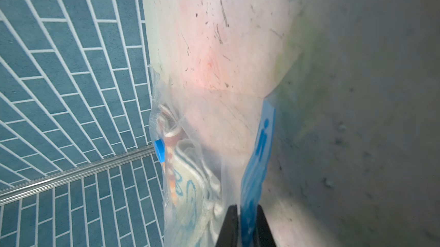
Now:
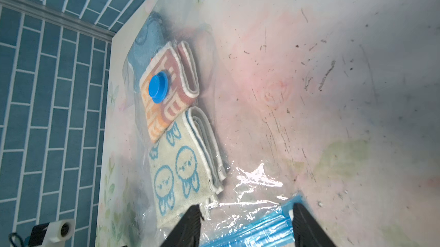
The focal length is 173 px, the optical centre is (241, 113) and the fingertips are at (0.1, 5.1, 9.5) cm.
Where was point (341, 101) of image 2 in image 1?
[246, 8]
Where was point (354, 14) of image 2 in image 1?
out of view
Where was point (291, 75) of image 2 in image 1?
[208, 46]
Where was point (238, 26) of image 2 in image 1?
[175, 54]
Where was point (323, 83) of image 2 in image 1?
[225, 16]
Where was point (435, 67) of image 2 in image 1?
out of view
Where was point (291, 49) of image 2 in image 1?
[196, 24]
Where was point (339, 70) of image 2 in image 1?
out of view
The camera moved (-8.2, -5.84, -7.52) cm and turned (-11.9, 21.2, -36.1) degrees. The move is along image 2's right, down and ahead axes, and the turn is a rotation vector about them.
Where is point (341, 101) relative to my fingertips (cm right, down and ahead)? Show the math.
Match in image 1: (246, 8)
Lens distortion: small
Without the rotation = (246, 8) rotated by (11.9, -21.2, 36.1) degrees = (264, -37)
Disparity in y = -37 - 101 = -138 px
Pixels from centre = -37 - 113 = -150 px
Depth = (focal length · move down - pixels from centre · move ahead) / disparity = (173 · (-5.84) - (-150) · (-7.52)) / (-138) = (-1010.32 - 1128) / (-138) = -2138.32 / (-138) = 15.5 cm
Right of the camera ≈ 8.9 cm
Down from the camera ≈ -0.9 cm
From the fingertips = (right, down, depth) - fingertips = (8.9, -0.9, 15.5) - (0.1, 5.1, 9.5) = (8.8, -6.0, 6.0) cm
If I closed now, would that point be between the fingertips? no
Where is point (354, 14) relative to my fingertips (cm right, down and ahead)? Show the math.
Match in image 1: out of view, so can't triangulate
Estimated depth ≈ 15.7 cm
Right of the camera ≈ 10.2 cm
Down from the camera ≈ -8.3 cm
From the fingertips = (right, down, depth) - fingertips = (10.2, -8.3, 15.7) - (0.1, 5.1, 9.5) = (10.1, -13.4, 6.2) cm
If I closed now, would that point be between the fingertips? no
